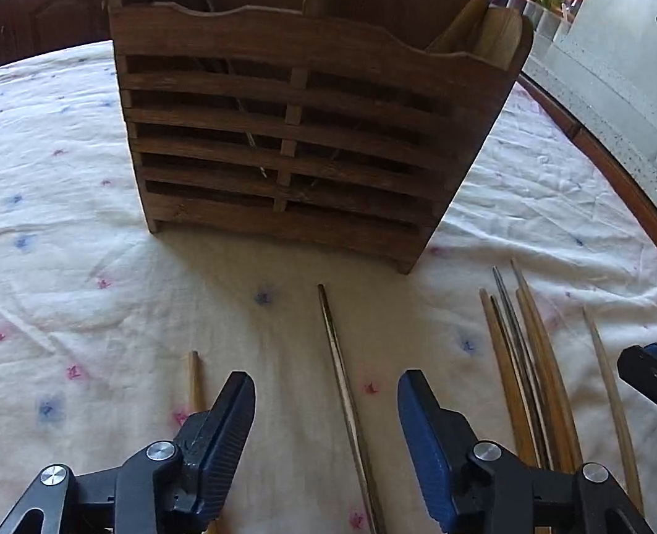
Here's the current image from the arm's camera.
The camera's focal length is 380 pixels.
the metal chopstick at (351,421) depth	0.14 m
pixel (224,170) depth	0.16 m
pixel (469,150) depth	0.14 m
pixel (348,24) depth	0.10 m
